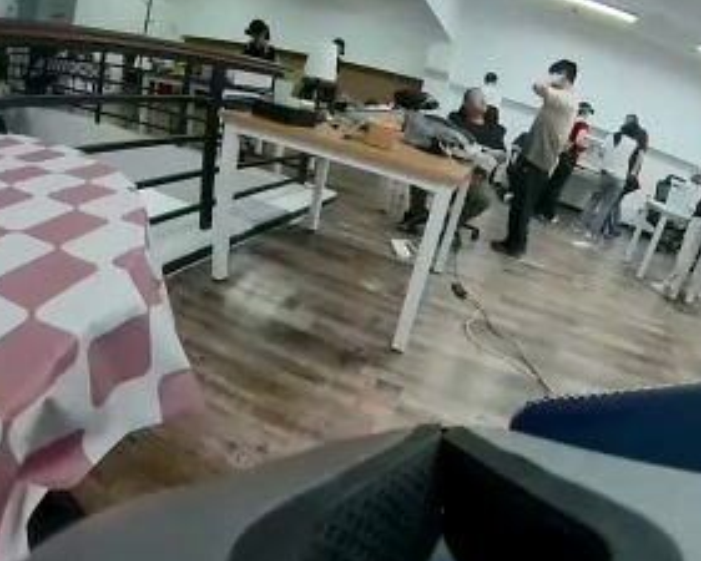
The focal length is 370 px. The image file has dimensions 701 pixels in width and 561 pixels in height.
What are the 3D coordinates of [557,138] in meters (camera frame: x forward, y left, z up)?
(2.557, -1.616, 1.139)

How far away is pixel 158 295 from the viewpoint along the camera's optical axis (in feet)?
1.309

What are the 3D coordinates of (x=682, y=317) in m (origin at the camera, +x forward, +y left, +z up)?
(2.345, -2.678, -0.373)

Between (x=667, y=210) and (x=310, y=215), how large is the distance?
334.5cm

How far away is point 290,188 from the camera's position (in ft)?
9.488

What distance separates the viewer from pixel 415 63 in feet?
16.091

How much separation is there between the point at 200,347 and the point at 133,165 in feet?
4.115

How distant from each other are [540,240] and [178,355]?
3.727m

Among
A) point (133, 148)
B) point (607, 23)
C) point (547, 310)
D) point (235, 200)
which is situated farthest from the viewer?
point (607, 23)

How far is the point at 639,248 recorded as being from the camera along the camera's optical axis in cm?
388.9

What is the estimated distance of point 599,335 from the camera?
1.907 m

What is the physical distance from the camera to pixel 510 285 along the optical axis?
2325 millimetres

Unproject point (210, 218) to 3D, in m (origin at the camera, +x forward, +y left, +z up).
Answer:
(1.998, 0.747, 0.320)

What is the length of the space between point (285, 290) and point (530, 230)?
2963 millimetres

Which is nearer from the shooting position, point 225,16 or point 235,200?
point 235,200

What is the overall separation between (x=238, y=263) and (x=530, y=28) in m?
5.210

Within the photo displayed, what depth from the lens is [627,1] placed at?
3.289m

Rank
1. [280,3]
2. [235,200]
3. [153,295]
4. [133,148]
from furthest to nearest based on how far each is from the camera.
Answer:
[280,3]
[235,200]
[133,148]
[153,295]

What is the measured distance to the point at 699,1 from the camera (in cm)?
263.6

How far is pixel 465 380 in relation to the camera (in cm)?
143.4

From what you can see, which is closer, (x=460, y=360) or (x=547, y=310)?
(x=460, y=360)

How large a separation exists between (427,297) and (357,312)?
0.454m

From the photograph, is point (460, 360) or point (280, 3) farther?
point (280, 3)
